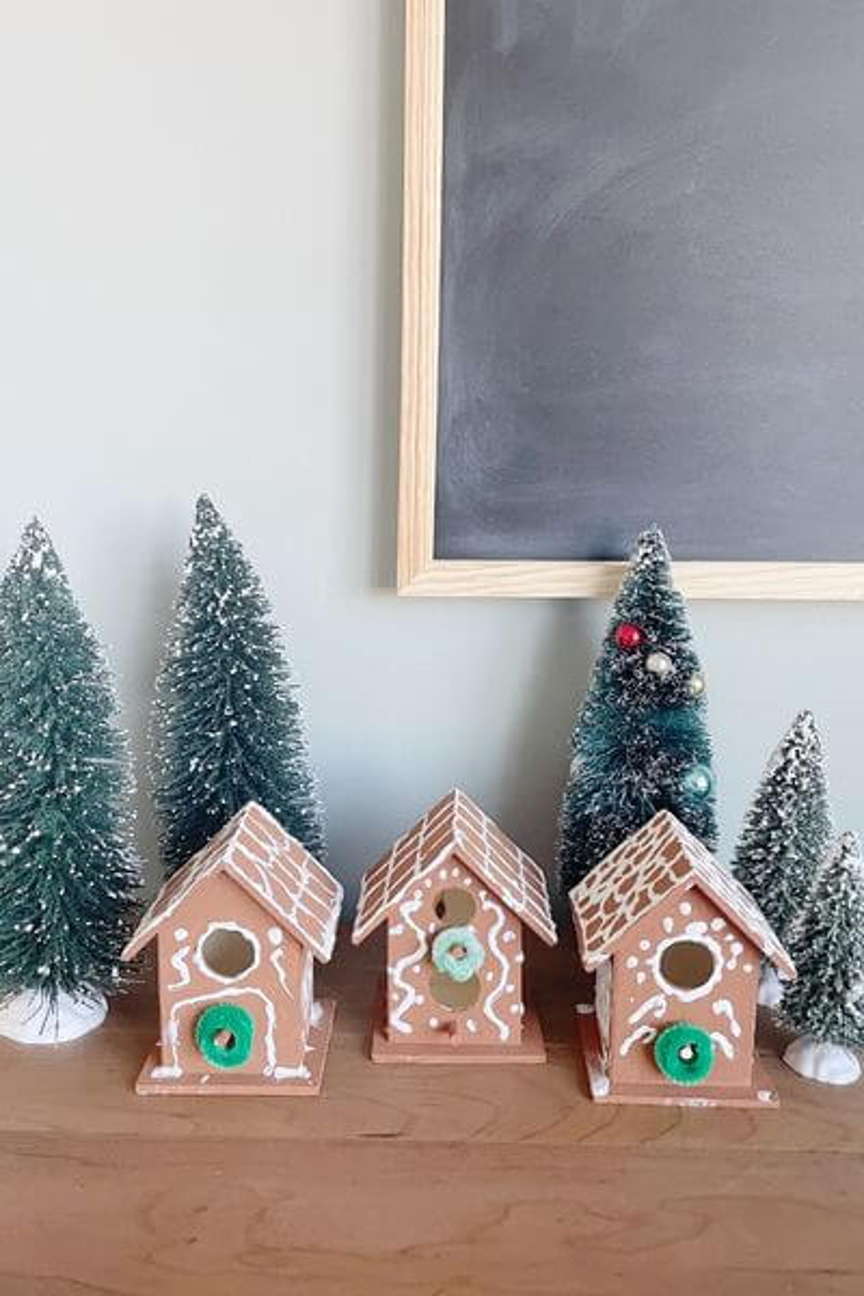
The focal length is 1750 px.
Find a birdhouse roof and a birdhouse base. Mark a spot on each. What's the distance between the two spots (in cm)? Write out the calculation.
Birdhouse roof: pixel (655, 884), depth ≈ 80.8 cm
Birdhouse base: pixel (247, 1078), depth ≈ 81.2 cm
Gap across the image ≈ 21.0 cm
Depth gap = 81.2 - 80.8 = 0.4 cm
Total distance = √(gap across the image² + depth gap²) = √(21.0² + 0.4²) = 21.0 cm
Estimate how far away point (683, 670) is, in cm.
88.0
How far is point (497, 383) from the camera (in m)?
0.901
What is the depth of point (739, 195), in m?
0.884
